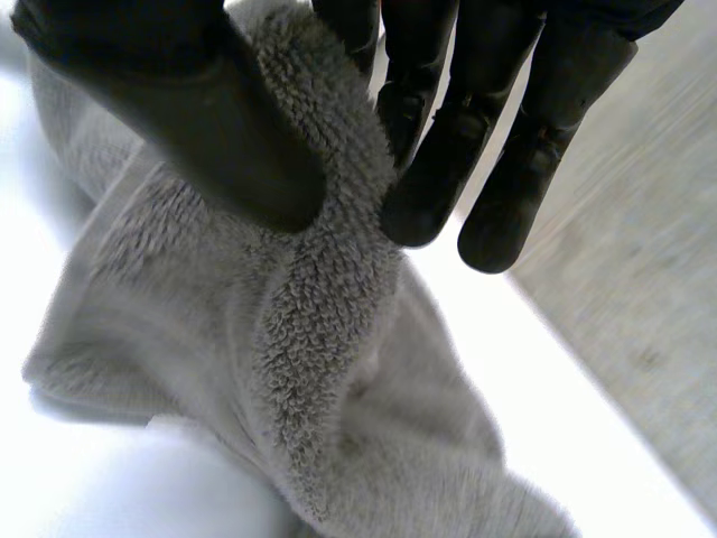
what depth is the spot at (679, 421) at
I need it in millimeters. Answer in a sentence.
From the viewpoint of this photo, the spot at (679, 421) is 515 millimetres away.

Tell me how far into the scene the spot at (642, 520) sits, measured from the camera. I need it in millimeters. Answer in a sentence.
The camera's distance to the spot at (642, 520) comes out to 451 millimetres.

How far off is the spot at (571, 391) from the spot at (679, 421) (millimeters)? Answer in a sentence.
From the spot at (679, 421) to the spot at (571, 391) it is 121 millimetres.

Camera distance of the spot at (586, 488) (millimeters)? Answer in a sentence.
The distance between the lens and the spot at (586, 488) is 447 millimetres.

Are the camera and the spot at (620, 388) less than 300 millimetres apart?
No.

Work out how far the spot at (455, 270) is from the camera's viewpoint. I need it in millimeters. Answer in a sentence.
From the viewpoint of this photo, the spot at (455, 270) is 610 millimetres away.

